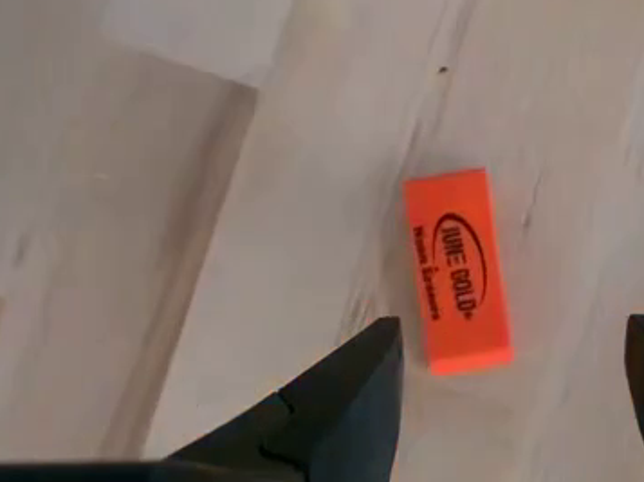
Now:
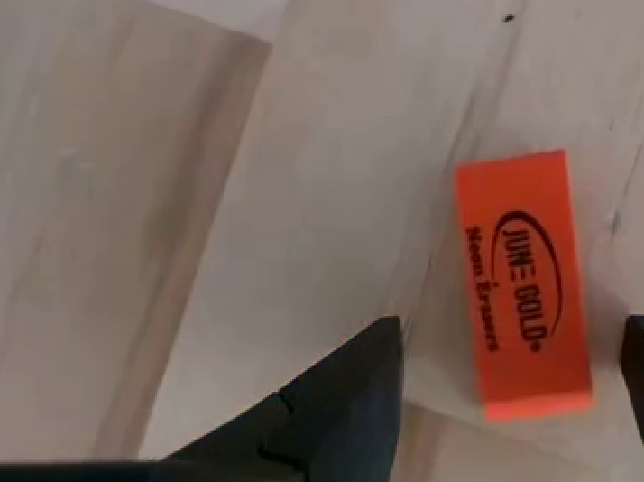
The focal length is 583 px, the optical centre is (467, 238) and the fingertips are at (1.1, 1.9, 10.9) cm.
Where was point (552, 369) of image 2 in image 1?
[480, 332]
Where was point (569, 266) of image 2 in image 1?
[491, 254]
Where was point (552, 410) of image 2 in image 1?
[482, 366]
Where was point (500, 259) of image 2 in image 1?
[439, 249]
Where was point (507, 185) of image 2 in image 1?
[443, 194]
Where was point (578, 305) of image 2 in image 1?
[499, 284]
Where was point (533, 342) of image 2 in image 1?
[465, 312]
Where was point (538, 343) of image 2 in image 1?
[469, 313]
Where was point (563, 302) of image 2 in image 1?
[488, 281]
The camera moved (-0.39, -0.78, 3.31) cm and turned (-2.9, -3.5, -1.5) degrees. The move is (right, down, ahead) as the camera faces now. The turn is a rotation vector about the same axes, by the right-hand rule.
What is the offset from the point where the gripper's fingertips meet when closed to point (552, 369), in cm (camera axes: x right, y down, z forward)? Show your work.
Match in image 1: (480, 332)
Lens distortion: small
Corrected for the turn = (480, 332) rotated by (2.9, 3.5, 1.5) degrees = (513, 303)
Parallax in y = 303 - 369 = -66 px
Pixels from centre = 303 - 238 = 65 px
Depth = (focal length * move down - pixels from centre * move ahead) / parallax = (583 * (-0.78) - 65 * 3.31) / (-66) = (-454.74 - 215.15) / (-66) = -669.89 / (-66) = 10.1 cm
Right of the camera = (x - centre x) * depth / focal length = (552 - 467) * 10.1 / 583 = 1.5 cm
Down from the camera = (y - centre y) * depth / focal length = (369 - 238) * 10.1 / 583 = 2.3 cm
Offset = (right, down, depth) - fingertips = (1.5, 2.3, 10.1) - (1.1, 1.9, 10.9) = (0.4, 0.4, -0.8) cm
Between the fingers? yes
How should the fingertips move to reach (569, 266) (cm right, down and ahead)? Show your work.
Match in image 1: (491, 254)
Lens distortion: small
Corrected for the turn = (491, 254) rotated by (2.9, 3.5, 1.5) degrees = (527, 226)
Parallax in x = 527 - 569 = -42 px
Pixels from centre = 527 - 467 = 60 px
Depth = (focal length * move right - pixels from centre * move ahead) / parallax = (583 * (-0.39) - 60 * 3.31) / (-42) = (-227.37 - 198.6) / (-42) = -425.97 / (-42) = 10.1 cm
Right of the camera = (x - centre x) * depth / focal length = (569 - 467) * 10.1 / 583 = 1.8 cm
Down from the camera = (y - centre y) * depth / focal length = (266 - 238) * 10.1 / 583 = 0.5 cm
Offset = (right, down, depth) - fingertips = (1.8, 0.5, 10.1) - (1.1, 1.9, 10.9) = (0.7, -1.4, -0.8) cm
Between the fingers? maybe
